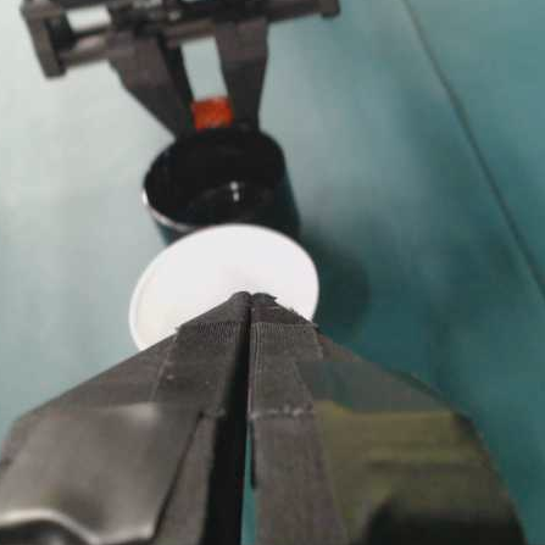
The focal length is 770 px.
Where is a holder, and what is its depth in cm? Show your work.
Location: (220, 188)
Edges: (146, 174), (288, 182)
Size in the image = √((288 − 146)² + (182 − 174)²) = 142 px
Real size ≈ 7.3 cm
Distance = focal length × real size / size in the image = 770 × 7.3 / 142 = 39.6 cm
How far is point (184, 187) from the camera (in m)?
0.414
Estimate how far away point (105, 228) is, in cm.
44.8
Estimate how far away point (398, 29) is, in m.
0.510
